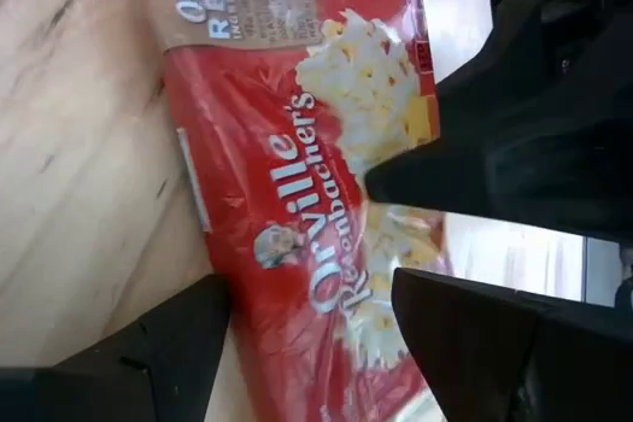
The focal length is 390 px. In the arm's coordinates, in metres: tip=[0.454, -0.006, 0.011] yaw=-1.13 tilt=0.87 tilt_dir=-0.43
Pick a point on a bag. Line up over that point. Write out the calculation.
Bag: pixel (297, 289)
Going straight down, the gripper lands at: (305, 288)
Offset right in the image ~ -0.013 m
Offset up in the image ~ 0.000 m
Image right, in the arm's axes = (cos(yaw), sin(yaw)) = (cos(-1.13), sin(-1.13)) = (0.427, -0.904)
Image up, in the arm's axes = (-sin(yaw), cos(yaw)) = (0.904, 0.427)
Move = offset right * image right + offset up * image up = -0.013 * (0.427, -0.904) + 0.000 * (0.904, 0.427) = (-0.006, 0.012) m
Goal = tip + move = (0.454, -0.006) + (-0.006, 0.012) = (0.448, 0.006) m
Length of the move = sqrt((-0.006)**2 + 0.012**2) = 0.013 m
Lined up to begin with (within 0.02 m)? 0.013 < 0.02, so yes
